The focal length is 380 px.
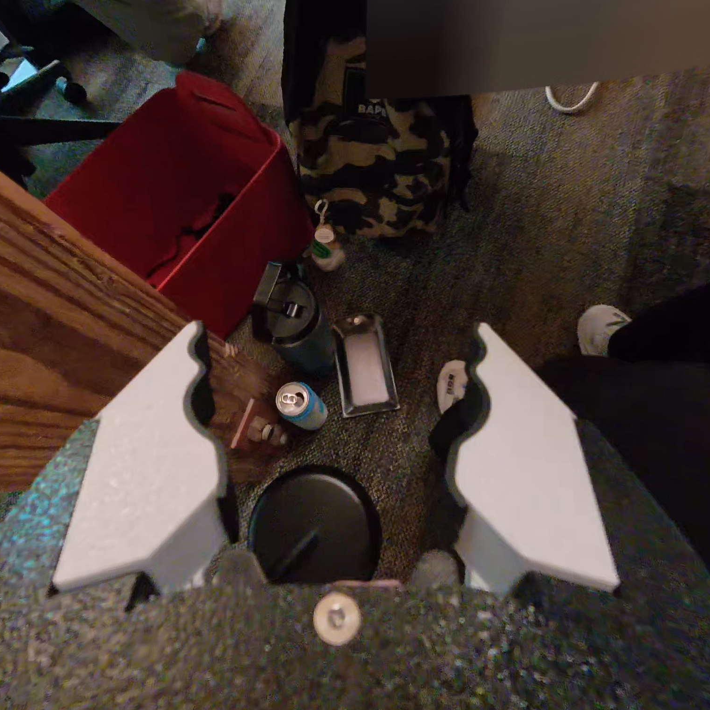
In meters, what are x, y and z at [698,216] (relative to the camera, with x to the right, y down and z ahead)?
(0.701, -0.284, 0.817)

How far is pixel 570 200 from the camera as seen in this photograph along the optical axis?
0.853 metres

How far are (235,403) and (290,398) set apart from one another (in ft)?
0.335

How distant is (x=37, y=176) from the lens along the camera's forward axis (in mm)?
1011

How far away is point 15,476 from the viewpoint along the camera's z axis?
0.243m

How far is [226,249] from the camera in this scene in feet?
2.094

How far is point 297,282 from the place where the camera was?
54.5 centimetres

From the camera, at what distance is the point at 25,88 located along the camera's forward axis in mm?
928

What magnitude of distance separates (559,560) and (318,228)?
2.220 ft

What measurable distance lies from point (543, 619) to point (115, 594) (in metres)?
0.062

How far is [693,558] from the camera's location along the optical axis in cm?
6.4

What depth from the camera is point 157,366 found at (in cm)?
10.3

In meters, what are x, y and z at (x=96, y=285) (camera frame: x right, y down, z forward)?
(-0.182, -0.048, 0.255)

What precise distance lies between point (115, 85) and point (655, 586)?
60.83 inches

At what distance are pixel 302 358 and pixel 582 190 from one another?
0.731m

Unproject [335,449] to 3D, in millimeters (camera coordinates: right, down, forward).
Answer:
(-44, 184, 729)

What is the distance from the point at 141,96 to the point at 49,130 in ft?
1.092

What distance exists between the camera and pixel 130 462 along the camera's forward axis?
7.4 cm
